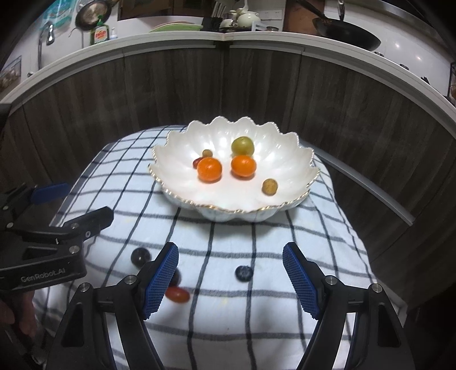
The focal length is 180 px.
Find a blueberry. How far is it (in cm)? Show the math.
Pixel: (244, 273)
Edge pixels: (234, 273), (253, 273)
Size in the image = 253 - 234 = 19 px
Physical size ≈ 2.2 cm
Depth = focal length * physical size / size in the image = 180 * 2.2 / 19 = 20.8 cm
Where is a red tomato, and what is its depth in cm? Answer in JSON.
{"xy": [178, 294], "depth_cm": 16.5}
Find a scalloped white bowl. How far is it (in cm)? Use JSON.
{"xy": [182, 148], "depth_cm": 34.2}
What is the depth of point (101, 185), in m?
0.296
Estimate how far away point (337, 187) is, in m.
0.555
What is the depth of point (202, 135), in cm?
37.1
